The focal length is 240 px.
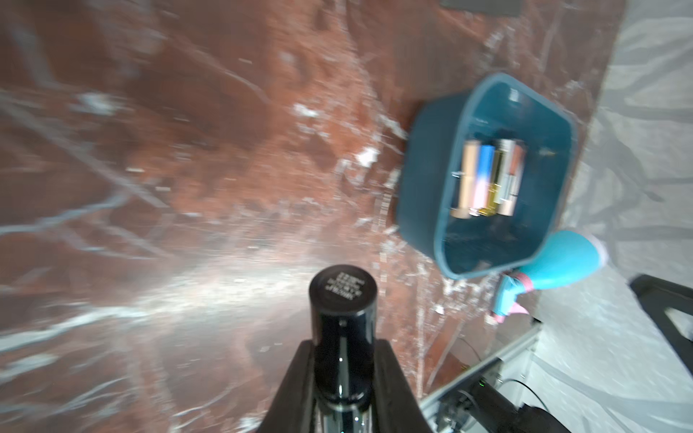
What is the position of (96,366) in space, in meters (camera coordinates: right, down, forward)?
(-0.151, 0.086, 0.147)

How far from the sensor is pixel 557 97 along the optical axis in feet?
1.295

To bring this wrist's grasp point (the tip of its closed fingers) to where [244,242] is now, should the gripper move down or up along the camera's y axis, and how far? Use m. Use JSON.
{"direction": "up", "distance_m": 0.031}

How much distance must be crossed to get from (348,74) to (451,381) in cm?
48.1

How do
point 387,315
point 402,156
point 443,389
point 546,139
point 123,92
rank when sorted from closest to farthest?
1. point 123,92
2. point 402,156
3. point 387,315
4. point 546,139
5. point 443,389

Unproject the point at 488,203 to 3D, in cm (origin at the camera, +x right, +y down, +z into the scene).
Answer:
(18.1, -1.3, 30.5)

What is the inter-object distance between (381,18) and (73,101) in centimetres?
20.3

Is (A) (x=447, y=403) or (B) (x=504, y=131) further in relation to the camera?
(A) (x=447, y=403)

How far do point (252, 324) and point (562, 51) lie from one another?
53.9cm

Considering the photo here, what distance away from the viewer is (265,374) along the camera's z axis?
21.4 cm

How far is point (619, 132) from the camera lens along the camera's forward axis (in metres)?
0.517

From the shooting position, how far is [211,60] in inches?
5.63

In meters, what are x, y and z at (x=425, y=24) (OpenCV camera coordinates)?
(0.073, -0.161, 0.219)

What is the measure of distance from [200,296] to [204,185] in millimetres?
73

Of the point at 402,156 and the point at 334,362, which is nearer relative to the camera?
the point at 334,362

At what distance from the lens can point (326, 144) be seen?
0.639ft

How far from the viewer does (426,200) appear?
20.2 centimetres

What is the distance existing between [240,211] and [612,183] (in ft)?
2.454

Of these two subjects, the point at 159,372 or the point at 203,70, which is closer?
the point at 203,70

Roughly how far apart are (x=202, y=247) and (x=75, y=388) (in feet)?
0.334

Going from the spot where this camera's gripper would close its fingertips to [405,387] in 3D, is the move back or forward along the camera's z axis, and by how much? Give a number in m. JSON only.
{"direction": "back", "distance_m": 0.026}

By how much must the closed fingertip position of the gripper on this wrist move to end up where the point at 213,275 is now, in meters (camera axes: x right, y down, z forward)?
(-0.093, -0.010, 0.076)

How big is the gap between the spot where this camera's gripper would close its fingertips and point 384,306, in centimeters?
19.7

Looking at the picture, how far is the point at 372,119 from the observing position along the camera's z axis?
0.212 m

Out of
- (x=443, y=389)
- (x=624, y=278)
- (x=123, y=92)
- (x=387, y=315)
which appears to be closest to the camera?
(x=123, y=92)

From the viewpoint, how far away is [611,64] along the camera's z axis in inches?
20.65

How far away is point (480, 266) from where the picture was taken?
0.820 ft
